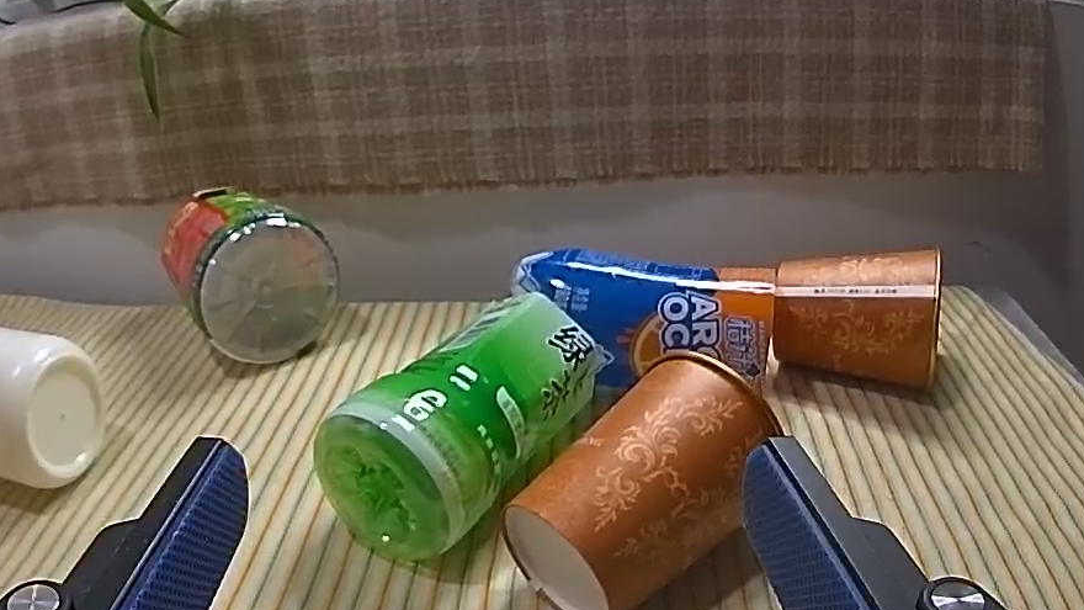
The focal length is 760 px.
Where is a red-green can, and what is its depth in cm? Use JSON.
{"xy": [253, 287], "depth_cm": 37.9}
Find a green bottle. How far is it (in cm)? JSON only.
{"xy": [450, 441], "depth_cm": 25.0}
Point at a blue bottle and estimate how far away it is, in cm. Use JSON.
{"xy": [635, 306], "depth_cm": 33.3}
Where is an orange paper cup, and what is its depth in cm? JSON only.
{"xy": [641, 491], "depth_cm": 22.2}
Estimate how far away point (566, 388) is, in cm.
30.4
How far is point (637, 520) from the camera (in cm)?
21.7
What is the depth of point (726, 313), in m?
0.320
